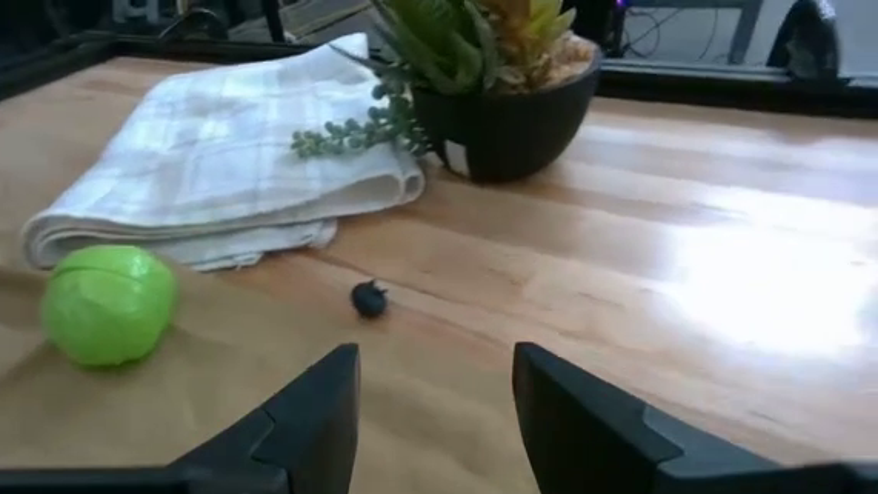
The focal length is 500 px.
- Which is nearer the right edge of the frame, the tiny dark ball near (x=371, y=300) or the light green ball near (x=111, y=294)?
= the tiny dark ball
- Would the light green ball near (x=111, y=294) be left of centre in a horizontally flipped copy of this image?
= no
